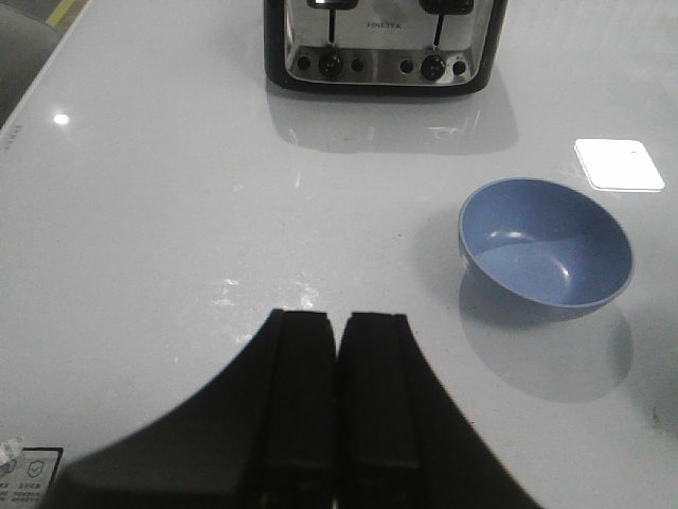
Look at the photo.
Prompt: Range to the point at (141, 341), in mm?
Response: 400 millimetres

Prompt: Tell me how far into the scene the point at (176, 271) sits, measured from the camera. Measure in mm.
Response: 445 millimetres

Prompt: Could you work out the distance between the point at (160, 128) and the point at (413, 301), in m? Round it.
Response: 0.34 metres

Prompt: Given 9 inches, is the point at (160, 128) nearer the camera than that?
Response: No

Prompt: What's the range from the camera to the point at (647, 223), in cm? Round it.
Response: 51 centimetres

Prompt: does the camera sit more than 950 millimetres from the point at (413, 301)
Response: No

